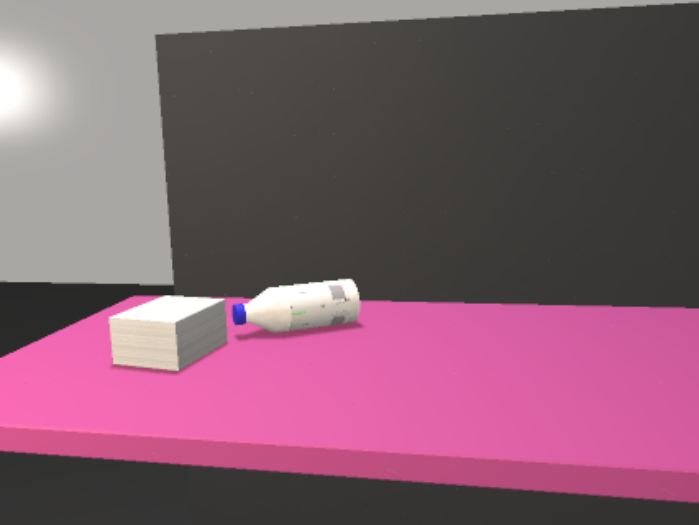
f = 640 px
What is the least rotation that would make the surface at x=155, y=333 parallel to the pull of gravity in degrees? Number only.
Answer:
0
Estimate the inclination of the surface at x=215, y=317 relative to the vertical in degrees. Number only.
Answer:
0
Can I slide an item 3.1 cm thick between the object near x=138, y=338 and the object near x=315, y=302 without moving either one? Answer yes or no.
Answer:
No
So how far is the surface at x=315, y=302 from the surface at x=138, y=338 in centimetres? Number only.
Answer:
25.6
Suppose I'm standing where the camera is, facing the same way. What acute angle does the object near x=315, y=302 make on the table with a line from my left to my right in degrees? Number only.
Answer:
24
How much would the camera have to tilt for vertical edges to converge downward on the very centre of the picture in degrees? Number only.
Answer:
80
